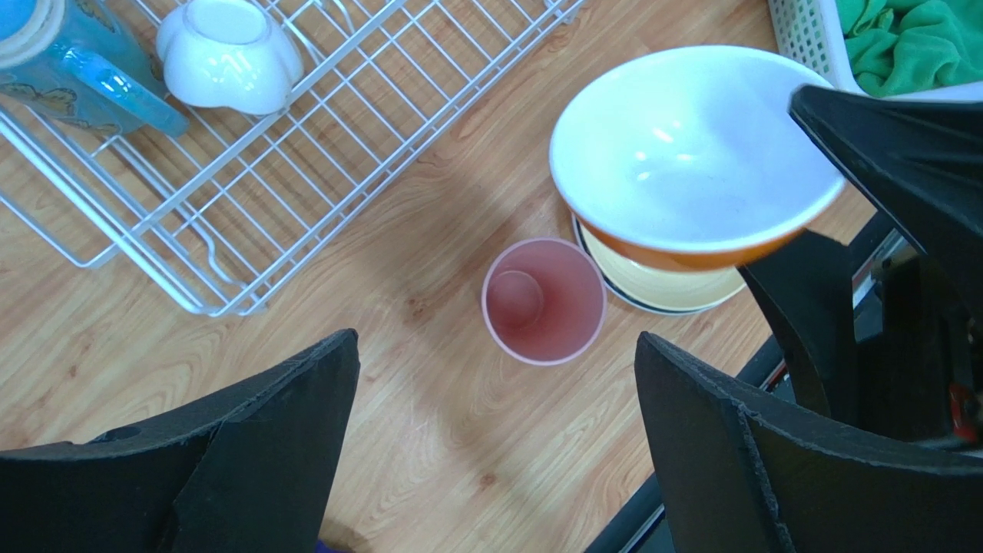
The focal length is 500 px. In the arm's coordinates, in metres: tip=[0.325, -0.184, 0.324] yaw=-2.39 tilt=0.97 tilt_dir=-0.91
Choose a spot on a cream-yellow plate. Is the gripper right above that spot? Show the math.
Cream-yellow plate: pixel (670, 290)
Going straight down, the gripper lands at: (456, 330)
Gap right in the picture ≈ 0.199 m
Gap up in the picture ≈ 0.039 m
Picture right, in the arm's axes = (cos(yaw), sin(yaw)) = (cos(-2.39), sin(-2.39)) = (-0.731, -0.683)
Picture up, in the arm's axes = (-sin(yaw), cos(yaw)) = (0.683, -0.731)
Move = gap right · picture right + gap up · picture up = 0.199 · (-0.731, -0.683) + 0.039 · (0.683, -0.731) = (-0.119, -0.164) m
Goal = tip + move = (0.325, -0.184) + (-0.119, -0.164) = (0.206, -0.348) m
Length of the move = √((-0.119)² + (-0.164)²) = 0.203 m
Lined up (within 0.02 m)? 0.203 ≥ 0.02, so no
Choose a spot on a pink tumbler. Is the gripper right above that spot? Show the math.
Pink tumbler: pixel (544, 294)
Going straight down, the gripper lands at: (456, 330)
Gap right in the picture ≈ 0.080 m
Gap up in the picture ≈ 0.033 m
Picture right, in the arm's axes = (cos(yaw), sin(yaw)) = (cos(-2.39), sin(-2.39)) = (-0.731, -0.683)
Picture up, in the arm's axes = (-sin(yaw), cos(yaw)) = (0.683, -0.731)
Move = gap right · picture right + gap up · picture up = 0.080 · (-0.731, -0.683) + 0.033 · (0.683, -0.731) = (-0.036, -0.079) m
Goal = tip + move = (0.325, -0.184) + (-0.036, -0.079) = (0.289, -0.263) m
Length of the move = √((-0.036)² + (-0.079)²) = 0.087 m
Lined up (within 0.02 m)? 0.087 ≥ 0.02, so no
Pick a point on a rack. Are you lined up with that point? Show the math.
Rack: pixel (223, 202)
Going straight down, the gripper lands at: (456, 330)
Gap right in the picture ≈ -0.204 m
Gap up in the picture ≈ 0.110 m
Picture right, in the arm's axes = (cos(yaw), sin(yaw)) = (cos(-2.39), sin(-2.39)) = (-0.731, -0.683)
Picture up, in the arm's axes = (-sin(yaw), cos(yaw)) = (0.683, -0.731)
Move = gap right · picture right + gap up · picture up = -0.204 · (-0.731, -0.683) + 0.110 · (0.683, -0.731) = (0.224, 0.059) m
Goal = tip + move = (0.325, -0.184) + (0.224, 0.059) = (0.549, -0.125) m
Length of the move = √(0.224² + 0.059²) = 0.232 m
Lined up (within 0.02 m)? 0.232 ≥ 0.02, so no
